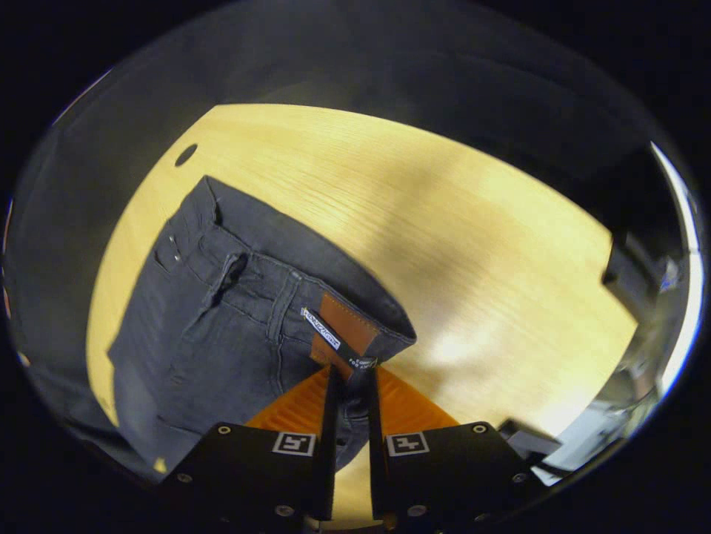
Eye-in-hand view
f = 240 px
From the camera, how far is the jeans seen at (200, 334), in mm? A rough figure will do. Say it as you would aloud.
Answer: One hundred fifty-two millimetres
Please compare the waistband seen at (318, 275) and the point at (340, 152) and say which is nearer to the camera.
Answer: The waistband seen at (318, 275)
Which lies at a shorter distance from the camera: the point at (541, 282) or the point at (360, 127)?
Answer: The point at (541, 282)
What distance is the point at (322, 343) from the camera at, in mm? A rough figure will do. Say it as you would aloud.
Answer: One hundred thirty-three millimetres
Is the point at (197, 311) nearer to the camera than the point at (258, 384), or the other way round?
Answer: The point at (258, 384)
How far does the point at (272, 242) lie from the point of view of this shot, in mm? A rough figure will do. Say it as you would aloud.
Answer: One hundred seventy-five millimetres
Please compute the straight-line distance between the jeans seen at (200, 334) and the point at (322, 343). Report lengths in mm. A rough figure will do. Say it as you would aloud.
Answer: One hundred six millimetres
